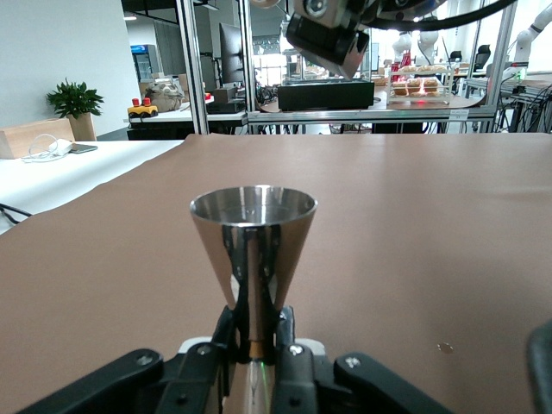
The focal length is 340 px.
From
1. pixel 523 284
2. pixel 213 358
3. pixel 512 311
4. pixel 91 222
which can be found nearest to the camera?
pixel 213 358

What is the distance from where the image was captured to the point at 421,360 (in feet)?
0.891

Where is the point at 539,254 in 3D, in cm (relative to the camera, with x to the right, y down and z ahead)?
(31.7, 5.4, 40.3)

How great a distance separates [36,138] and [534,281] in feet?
4.507

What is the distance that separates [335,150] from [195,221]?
2.757 ft

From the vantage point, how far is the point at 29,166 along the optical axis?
97.1cm

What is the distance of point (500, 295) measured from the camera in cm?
33.9

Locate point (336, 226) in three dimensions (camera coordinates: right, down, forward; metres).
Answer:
(0.087, 0.024, 0.501)

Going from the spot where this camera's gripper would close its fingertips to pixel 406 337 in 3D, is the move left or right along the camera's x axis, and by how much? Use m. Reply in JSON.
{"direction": "right", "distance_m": 0.124}

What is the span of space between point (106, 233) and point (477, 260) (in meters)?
0.521

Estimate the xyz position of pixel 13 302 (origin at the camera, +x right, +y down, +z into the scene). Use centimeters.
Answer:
(-29.4, 10.2, 36.7)

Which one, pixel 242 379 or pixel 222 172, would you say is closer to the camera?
pixel 242 379

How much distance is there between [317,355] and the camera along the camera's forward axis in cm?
12.4

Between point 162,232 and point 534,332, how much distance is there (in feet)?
1.522

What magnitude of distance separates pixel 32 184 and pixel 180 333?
2.374 feet

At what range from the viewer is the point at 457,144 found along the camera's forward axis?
918 millimetres

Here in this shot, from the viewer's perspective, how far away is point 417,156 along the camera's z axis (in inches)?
32.61

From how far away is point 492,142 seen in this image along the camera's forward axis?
0.918m

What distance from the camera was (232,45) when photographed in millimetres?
1937

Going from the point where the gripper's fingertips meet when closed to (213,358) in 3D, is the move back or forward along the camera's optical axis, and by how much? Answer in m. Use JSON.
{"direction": "back", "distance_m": 0.050}

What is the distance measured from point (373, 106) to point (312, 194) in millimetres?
1311

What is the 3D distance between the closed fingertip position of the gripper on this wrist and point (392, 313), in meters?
0.203

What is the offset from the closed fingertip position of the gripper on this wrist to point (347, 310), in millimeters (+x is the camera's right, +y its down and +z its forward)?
(78, 37, 166)

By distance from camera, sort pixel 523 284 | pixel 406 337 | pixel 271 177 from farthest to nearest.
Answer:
pixel 271 177
pixel 523 284
pixel 406 337

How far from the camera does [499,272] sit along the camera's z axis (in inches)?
14.74

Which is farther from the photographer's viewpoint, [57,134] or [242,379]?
[57,134]

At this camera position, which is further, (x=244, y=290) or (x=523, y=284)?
(x=523, y=284)
